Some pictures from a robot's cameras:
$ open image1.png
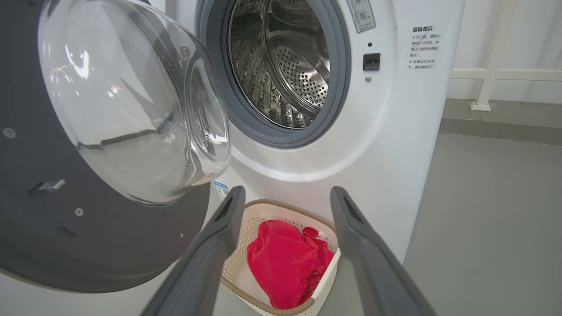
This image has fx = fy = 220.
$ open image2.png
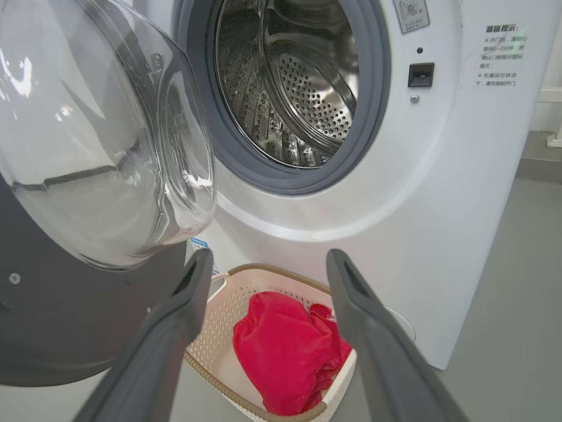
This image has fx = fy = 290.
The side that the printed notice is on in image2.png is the right.
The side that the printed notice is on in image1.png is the right.
